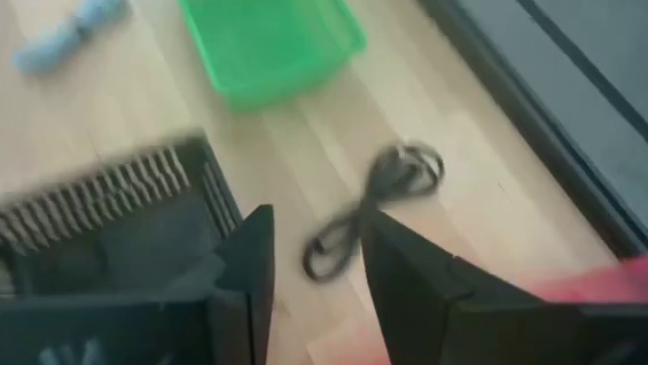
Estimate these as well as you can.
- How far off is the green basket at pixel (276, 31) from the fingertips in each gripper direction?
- 2.7 cm left, 5.3 cm up, 25.1 cm forward
